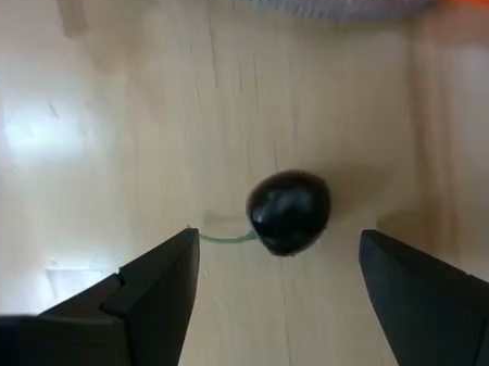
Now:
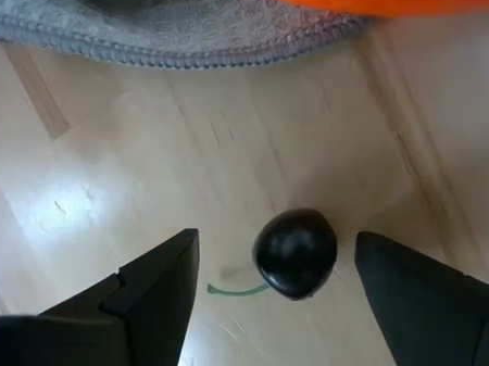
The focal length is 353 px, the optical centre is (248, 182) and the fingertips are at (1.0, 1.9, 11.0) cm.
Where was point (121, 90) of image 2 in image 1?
[156, 5]
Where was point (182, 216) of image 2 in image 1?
[179, 155]
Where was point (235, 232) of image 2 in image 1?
[229, 181]
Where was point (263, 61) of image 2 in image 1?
[318, 13]
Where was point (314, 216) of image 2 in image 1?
[316, 180]
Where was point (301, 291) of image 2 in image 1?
[287, 248]
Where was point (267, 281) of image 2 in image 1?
[255, 233]
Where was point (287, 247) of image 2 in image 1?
[283, 204]
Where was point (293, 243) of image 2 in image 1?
[289, 202]
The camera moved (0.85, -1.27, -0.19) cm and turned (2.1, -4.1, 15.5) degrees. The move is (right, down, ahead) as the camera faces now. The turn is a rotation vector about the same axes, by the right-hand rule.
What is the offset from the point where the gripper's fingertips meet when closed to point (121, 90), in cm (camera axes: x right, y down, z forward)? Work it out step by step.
In image 1: (156, 5)
Lens distortion: small
With the camera's turn undone = (156, 5) rotated by (-2.1, 4.1, -15.5) degrees = (143, 50)
Parallax in y = 50 - 90 = -40 px
Pixels from centre = 50 - 182 = -132 px
Depth = (focal length * move down - pixels from centre * move ahead) / parallax = (353 * (-1.27) - (-132) * (-0.19)) / (-40) = (-448.31 - 25.08) / (-40) = -473.39 / (-40) = 11.8 cm
Right of the camera = (x - centre x) * depth / focal length = (121 - 248) * 11.8 / 353 = -4.2 cm
Down from the camera = (y - centre y) * depth / focal length = (90 - 182) * 11.8 / 353 = -3.1 cm
Offset = (right, down, depth) - fingertips = (-4.2, -3.1, 11.8) - (1.0, 1.9, 11.0) = (-5.2, -5.0, 0.8) cm
Is that point where the fingertips would close? no
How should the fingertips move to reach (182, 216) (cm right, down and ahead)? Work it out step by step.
In image 1: (179, 155)
Lens distortion: small
With the camera's turn undone = (179, 155) rotated by (-2.1, 4.1, -15.5) degrees = (202, 184)
Parallax in y = 184 - 216 = -32 px
Pixels from centre = 184 - 182 = 2 px
Depth = (focal length * move down - pixels from centre * move ahead) / parallax = (353 * (-1.27) - 2 * (-0.19)) / (-32) = (-448.31 - (-0.38)) / (-32) = -447.93 / (-32) = 14.0 cm
Right of the camera = (x - centre x) * depth / focal length = (182 - 248) * 14.0 / 353 = -2.6 cm
Down from the camera = (y - centre y) * depth / focal length = (216 - 182) * 14.0 / 353 = 1.3 cm
Offset = (right, down, depth) - fingertips = (-2.6, 1.3, 14.0) - (1.0, 1.9, 11.0) = (-3.6, -0.6, 3.0) cm
Is that point where the fingertips would close? no
